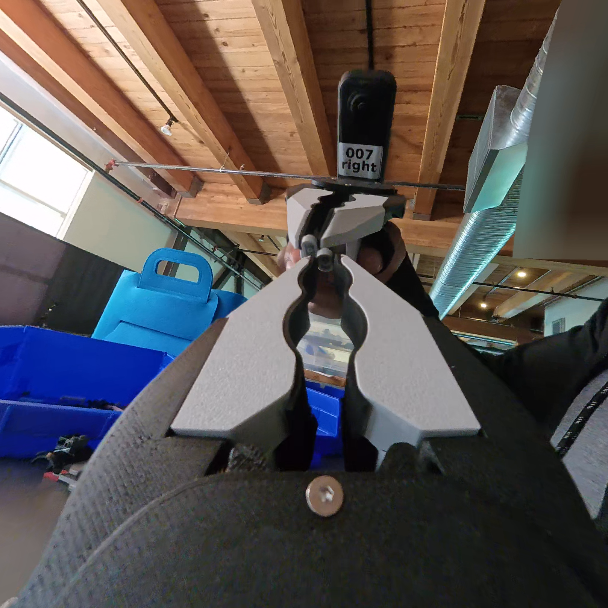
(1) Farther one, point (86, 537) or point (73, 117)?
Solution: point (73, 117)
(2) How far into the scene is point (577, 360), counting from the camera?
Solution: 0.29 m
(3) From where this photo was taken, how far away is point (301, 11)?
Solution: 2.14 m
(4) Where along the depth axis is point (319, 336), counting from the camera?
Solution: 1.88 m
